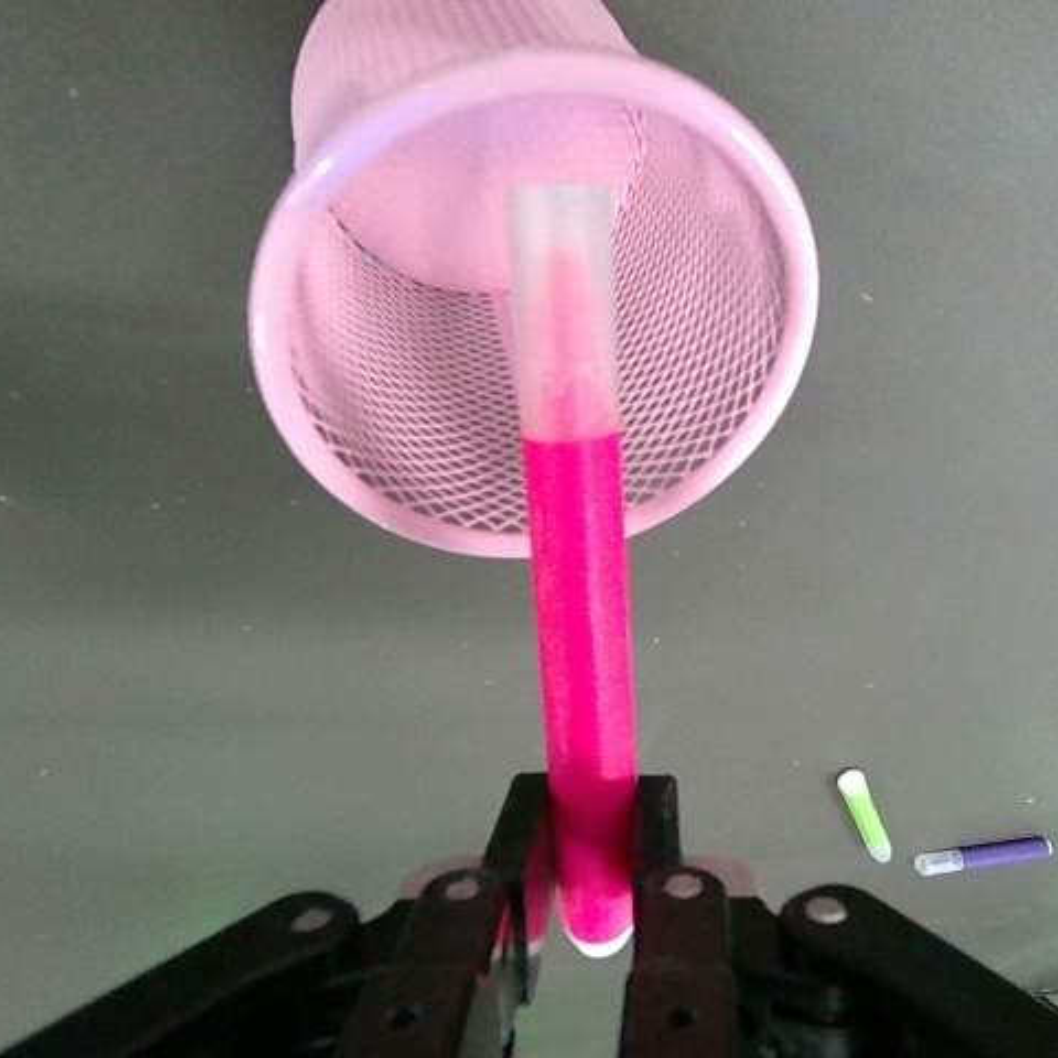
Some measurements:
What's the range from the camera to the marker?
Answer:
13.2 cm
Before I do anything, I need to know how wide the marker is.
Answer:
1.5 cm
